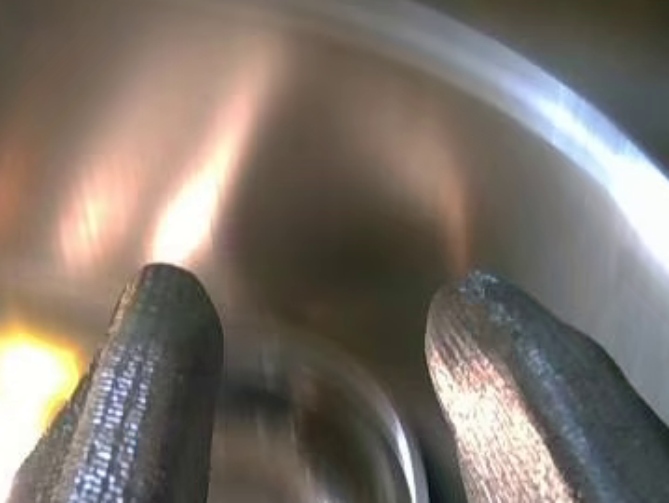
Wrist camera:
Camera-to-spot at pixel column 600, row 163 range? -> 22.4 cm
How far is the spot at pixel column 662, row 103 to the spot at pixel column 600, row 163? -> 4.1 cm
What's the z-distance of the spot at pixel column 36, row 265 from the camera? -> 36.1 cm
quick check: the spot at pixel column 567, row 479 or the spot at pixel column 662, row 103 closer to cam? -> The spot at pixel column 567, row 479
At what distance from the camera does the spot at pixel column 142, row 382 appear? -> 6.9 cm
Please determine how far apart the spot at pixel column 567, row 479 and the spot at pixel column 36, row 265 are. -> 33.9 cm
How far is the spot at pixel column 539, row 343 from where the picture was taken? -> 7.9 cm
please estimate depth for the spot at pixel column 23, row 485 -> 6.1 cm
